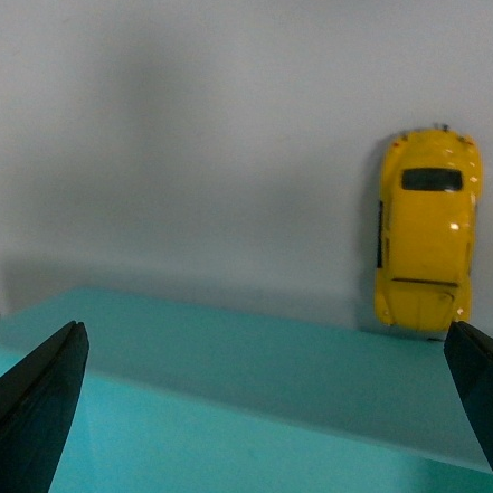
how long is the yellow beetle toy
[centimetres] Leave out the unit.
10.0
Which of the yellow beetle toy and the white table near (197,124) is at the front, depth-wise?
yellow beetle toy
